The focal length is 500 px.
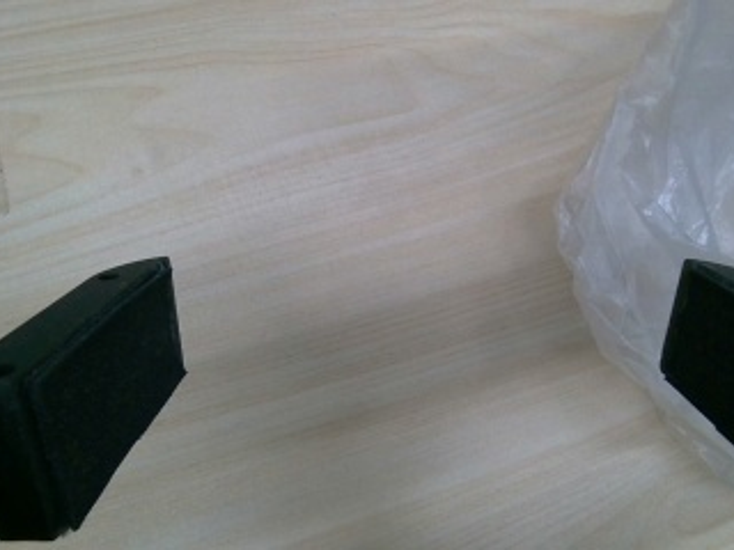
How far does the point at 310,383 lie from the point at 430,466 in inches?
1.76

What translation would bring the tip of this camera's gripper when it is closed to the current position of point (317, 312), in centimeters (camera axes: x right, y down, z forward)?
(-2.9, 0.5, 4.7)

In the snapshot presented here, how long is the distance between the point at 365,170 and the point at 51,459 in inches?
5.12

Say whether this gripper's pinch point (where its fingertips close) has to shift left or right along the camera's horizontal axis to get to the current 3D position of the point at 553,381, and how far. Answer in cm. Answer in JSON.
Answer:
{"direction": "right", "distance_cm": 4.8}

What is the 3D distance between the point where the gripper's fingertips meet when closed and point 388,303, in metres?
0.050

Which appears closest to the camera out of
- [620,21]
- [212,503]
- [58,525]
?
[58,525]

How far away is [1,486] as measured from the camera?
61 mm

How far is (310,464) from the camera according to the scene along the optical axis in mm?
150

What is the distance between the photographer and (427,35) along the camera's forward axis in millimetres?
185

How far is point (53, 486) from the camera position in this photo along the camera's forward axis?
0.063 meters

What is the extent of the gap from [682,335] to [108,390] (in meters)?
0.095

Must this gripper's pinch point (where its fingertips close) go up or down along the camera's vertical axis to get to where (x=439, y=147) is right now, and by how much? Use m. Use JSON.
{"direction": "up", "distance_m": 0.053}

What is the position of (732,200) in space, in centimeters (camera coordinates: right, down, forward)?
(13.5, -2.7, 17.7)

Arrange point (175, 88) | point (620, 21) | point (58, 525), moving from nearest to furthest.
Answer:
point (58, 525) → point (175, 88) → point (620, 21)

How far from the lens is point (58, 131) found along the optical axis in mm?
166

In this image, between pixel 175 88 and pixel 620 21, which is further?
pixel 620 21

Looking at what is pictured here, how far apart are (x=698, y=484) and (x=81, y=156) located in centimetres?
22.8

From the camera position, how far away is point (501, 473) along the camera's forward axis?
6.06 inches

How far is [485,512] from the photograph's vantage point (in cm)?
15.1

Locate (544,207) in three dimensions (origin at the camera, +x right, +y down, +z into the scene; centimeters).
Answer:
(6.3, -2.4, 17.4)

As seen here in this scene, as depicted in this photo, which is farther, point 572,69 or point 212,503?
point 572,69

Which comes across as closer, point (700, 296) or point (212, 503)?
point (700, 296)

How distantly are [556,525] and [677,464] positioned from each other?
4.6cm

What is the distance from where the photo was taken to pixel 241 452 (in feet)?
0.491

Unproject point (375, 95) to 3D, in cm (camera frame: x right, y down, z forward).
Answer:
(0.3, -6.4, 17.8)

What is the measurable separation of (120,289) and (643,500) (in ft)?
0.537

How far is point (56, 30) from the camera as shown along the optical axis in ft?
0.569
